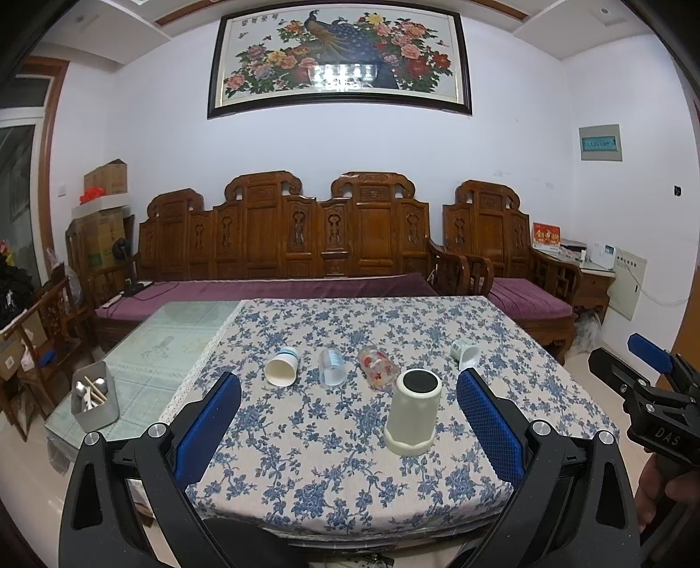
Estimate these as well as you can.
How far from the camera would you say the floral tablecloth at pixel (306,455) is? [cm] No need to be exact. 39 cm
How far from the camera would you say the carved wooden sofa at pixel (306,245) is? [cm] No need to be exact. 163 cm
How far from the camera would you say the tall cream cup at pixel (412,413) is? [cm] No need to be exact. 36 cm
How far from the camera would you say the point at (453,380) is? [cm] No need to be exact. 56 cm
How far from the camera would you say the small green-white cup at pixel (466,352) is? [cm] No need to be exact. 60 cm
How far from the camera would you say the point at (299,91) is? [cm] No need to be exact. 136 cm
